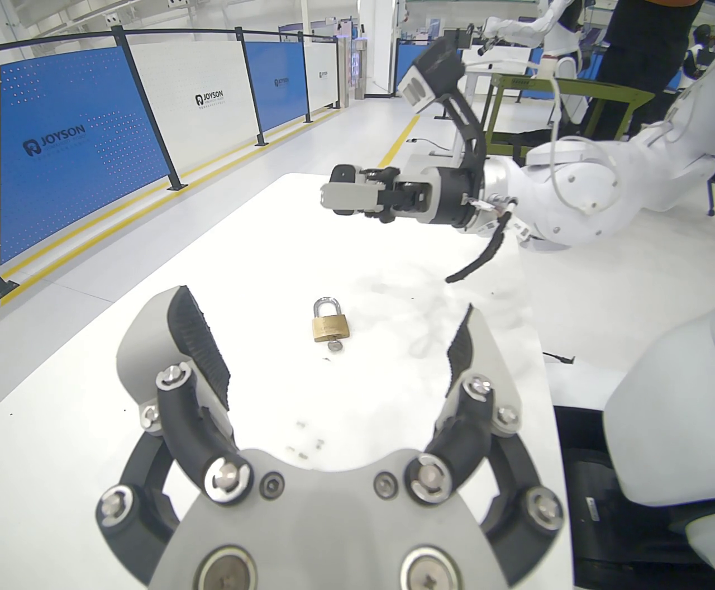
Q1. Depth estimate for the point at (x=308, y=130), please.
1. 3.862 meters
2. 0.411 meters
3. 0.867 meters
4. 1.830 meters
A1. 1

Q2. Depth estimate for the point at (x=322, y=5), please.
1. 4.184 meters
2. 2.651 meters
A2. 1

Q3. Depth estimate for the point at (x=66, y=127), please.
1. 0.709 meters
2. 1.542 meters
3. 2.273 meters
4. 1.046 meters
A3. 2

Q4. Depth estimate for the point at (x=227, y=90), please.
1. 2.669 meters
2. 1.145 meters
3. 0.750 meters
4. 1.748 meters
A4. 1

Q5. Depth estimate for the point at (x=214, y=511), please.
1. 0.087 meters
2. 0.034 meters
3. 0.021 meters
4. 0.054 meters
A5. 4

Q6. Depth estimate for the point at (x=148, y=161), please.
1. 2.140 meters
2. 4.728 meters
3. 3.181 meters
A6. 1

